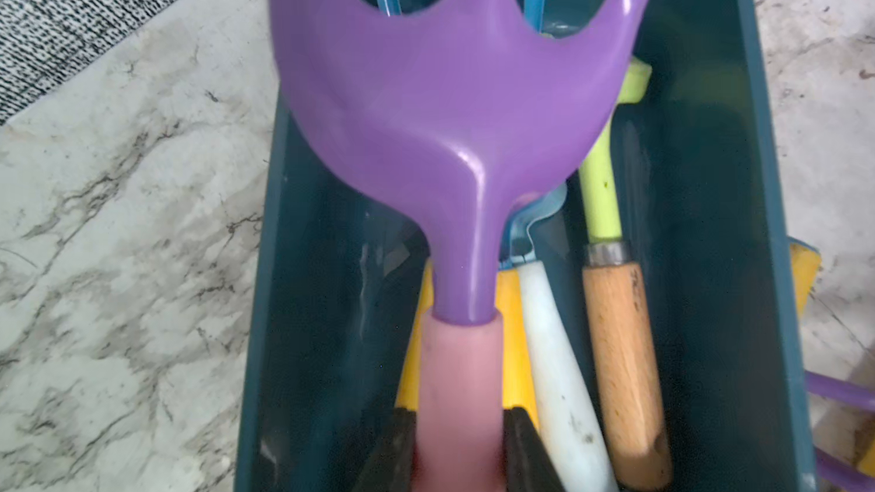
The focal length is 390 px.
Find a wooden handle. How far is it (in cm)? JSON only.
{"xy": [616, 307], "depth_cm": 14.5}
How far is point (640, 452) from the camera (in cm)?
14.2
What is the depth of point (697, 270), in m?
0.15
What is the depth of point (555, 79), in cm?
7.3
